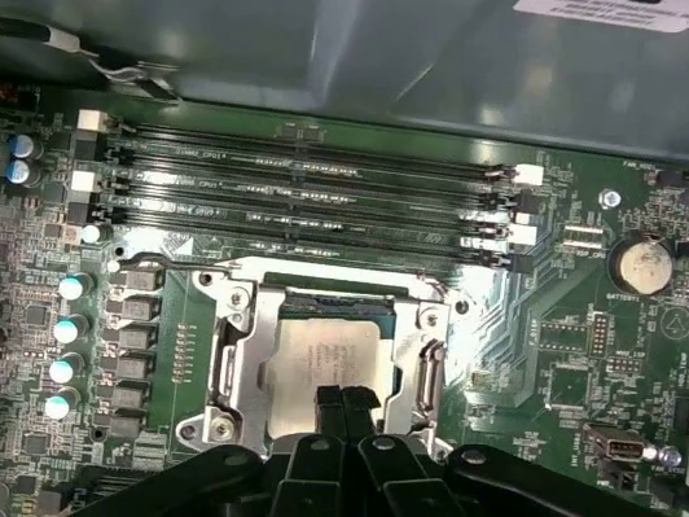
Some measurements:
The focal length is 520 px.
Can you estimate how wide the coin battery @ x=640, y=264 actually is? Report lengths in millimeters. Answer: 23 millimeters
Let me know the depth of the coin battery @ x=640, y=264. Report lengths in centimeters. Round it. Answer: 19 centimeters
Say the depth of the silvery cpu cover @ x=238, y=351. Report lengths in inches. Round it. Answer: 7 inches
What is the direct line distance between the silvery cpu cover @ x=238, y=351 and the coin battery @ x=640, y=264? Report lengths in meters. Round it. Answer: 0.15 meters
